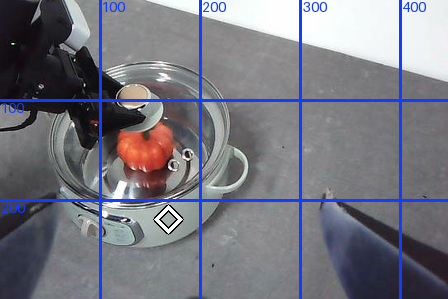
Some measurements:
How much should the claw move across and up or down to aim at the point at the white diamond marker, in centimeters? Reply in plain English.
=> Approximately 2.7 cm to the left and 19.8 cm down.
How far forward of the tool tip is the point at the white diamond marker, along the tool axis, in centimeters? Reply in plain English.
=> 27.7 cm ahead.
